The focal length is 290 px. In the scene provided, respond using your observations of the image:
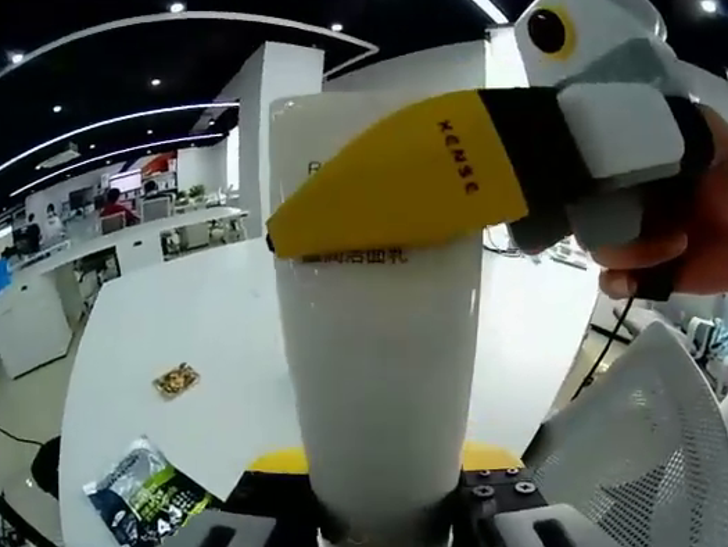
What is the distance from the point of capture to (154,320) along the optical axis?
501 millimetres

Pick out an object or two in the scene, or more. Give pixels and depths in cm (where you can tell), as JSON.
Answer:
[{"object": "white cleanser tube", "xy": [379, 375], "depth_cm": 5.5}, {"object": "green-black sachet", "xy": [143, 493]}]

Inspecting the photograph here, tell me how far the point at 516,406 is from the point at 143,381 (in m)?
0.517

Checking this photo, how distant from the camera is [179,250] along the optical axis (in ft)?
12.185

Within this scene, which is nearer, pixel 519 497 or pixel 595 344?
pixel 519 497

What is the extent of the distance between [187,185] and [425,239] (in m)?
5.962

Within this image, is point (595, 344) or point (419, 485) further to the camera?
point (595, 344)

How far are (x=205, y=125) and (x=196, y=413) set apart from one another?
612.3 cm

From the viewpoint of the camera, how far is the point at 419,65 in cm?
255.5

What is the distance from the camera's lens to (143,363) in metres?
0.364

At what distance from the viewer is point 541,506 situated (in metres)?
0.047

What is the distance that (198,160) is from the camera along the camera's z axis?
4.715 metres

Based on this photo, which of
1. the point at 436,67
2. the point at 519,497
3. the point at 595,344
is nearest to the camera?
the point at 519,497

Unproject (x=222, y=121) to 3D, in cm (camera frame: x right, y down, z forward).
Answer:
(-269.2, -296.5, 458.8)

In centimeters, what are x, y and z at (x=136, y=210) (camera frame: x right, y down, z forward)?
(-310.5, -97.1, 305.8)

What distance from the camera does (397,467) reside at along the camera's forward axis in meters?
0.057

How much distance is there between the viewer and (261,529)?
4.5 centimetres

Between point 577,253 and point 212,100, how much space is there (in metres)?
5.079
